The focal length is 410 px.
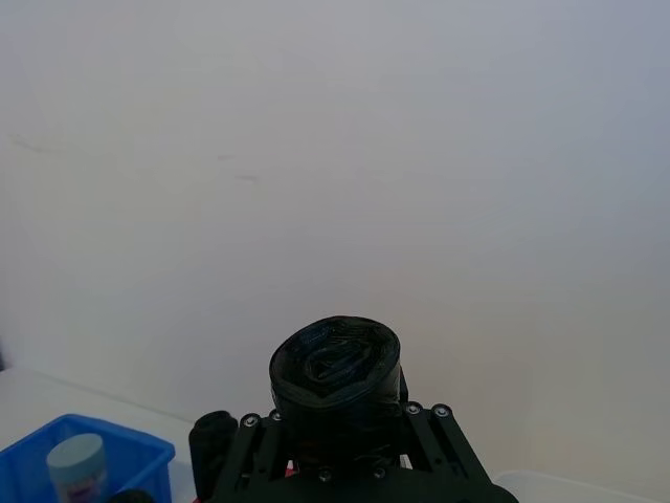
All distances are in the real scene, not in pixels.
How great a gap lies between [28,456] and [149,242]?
275mm

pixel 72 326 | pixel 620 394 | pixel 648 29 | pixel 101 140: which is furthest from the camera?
pixel 72 326

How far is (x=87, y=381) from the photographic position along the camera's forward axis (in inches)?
26.73

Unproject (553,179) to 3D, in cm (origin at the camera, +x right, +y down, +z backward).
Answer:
(18.2, -6.0, -33.8)

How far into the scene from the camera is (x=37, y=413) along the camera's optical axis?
0.619 m

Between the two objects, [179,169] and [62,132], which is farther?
[62,132]

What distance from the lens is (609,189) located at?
0.323 meters

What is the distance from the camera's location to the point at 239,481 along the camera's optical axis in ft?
0.393

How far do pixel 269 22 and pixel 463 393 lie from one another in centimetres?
42.0

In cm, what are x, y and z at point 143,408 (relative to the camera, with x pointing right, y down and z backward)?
(-29.2, 24.1, -63.2)

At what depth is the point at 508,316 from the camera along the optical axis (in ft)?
1.237

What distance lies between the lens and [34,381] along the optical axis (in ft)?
2.295

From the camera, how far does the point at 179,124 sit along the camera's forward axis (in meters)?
0.486

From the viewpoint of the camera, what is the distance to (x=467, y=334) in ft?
1.303

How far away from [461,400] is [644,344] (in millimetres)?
167

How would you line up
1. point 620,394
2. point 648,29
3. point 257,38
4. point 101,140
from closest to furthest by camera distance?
point 648,29 → point 620,394 → point 257,38 → point 101,140

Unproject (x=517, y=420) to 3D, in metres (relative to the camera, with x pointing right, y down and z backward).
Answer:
(0.178, 0.163, -0.395)

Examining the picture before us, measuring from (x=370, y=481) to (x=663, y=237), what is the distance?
1.073 feet

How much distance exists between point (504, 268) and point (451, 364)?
111mm

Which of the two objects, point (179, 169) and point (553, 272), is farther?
point (179, 169)

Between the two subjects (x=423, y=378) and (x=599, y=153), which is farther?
(x=423, y=378)

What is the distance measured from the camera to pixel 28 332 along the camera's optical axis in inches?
28.34

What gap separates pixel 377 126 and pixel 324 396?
31.9 cm
